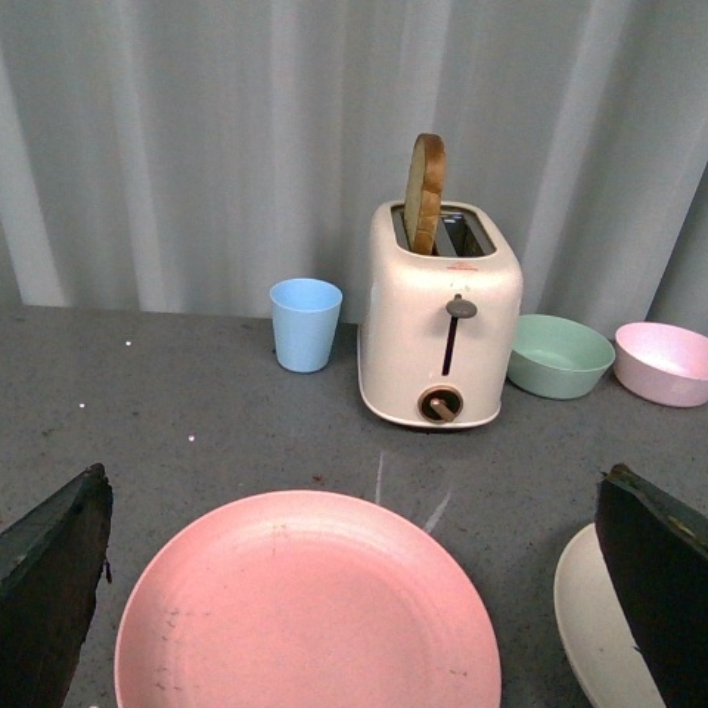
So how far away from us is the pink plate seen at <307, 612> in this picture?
39.6 cm
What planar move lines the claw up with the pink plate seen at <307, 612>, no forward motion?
0.3 cm left / 27.5 cm down
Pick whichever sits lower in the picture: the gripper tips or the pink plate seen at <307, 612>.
the pink plate seen at <307, 612>
